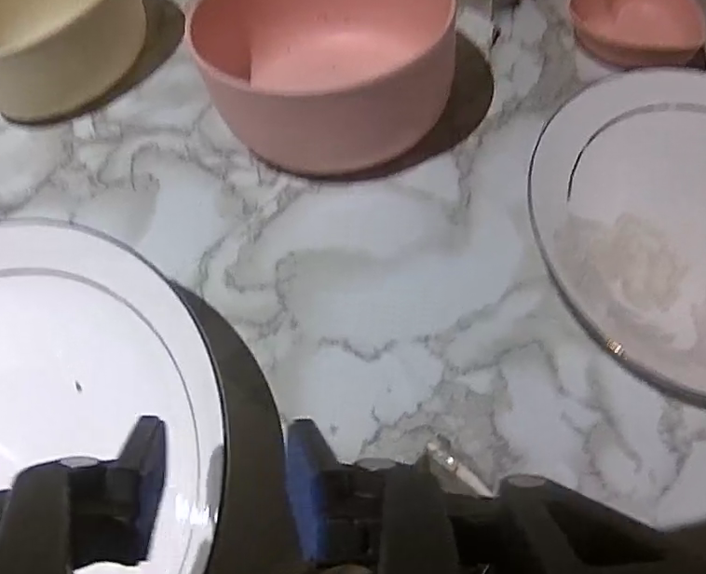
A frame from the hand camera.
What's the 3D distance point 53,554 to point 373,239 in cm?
21
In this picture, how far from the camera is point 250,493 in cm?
22
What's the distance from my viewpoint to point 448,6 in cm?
26
